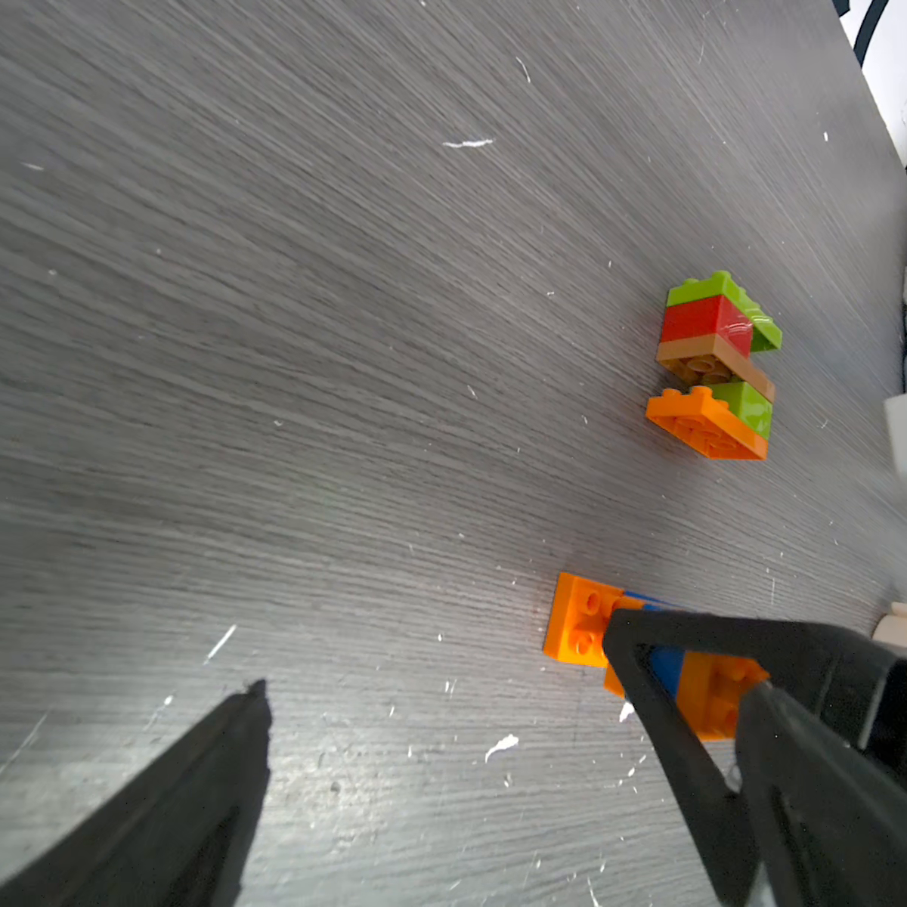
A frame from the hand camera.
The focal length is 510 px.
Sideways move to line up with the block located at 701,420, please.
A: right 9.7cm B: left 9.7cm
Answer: A
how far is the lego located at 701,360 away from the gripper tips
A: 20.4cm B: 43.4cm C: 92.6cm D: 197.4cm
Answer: A
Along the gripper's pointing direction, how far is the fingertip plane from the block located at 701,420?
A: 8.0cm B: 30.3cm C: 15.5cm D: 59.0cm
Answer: C
